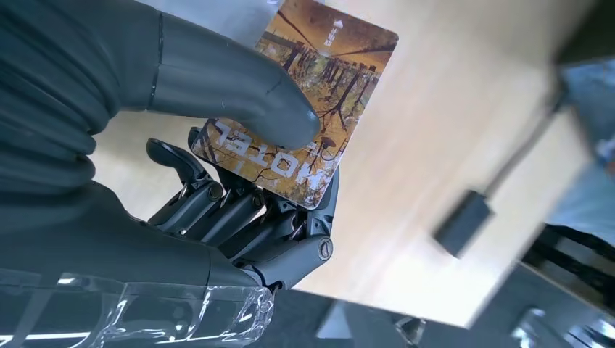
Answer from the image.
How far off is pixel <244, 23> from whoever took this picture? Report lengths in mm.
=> 184 millimeters.
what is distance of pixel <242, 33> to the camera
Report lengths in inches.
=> 7.3 inches.
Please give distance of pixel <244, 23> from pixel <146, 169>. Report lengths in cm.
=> 10.7 centimeters.
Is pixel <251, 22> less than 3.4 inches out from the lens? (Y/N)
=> N.
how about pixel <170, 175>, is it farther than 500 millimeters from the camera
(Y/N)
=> N.
